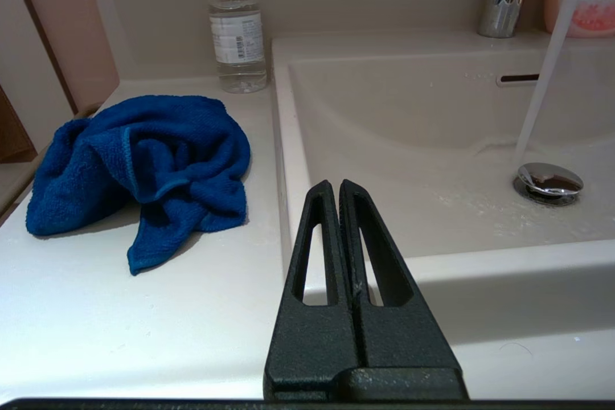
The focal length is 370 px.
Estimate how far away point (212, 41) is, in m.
0.49
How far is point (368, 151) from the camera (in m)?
0.45
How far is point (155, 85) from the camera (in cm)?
51.1
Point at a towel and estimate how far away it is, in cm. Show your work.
Pixel: (155, 159)
Endpoints: (26, 227), (248, 141)
Apparent size = √((248 − 26)² + (227 − 141)²) = 238 px
Physical size ≈ 17.6 cm
Depth = focal length × physical size / apparent size = 370 × 17.6 / 238 = 27.4 cm
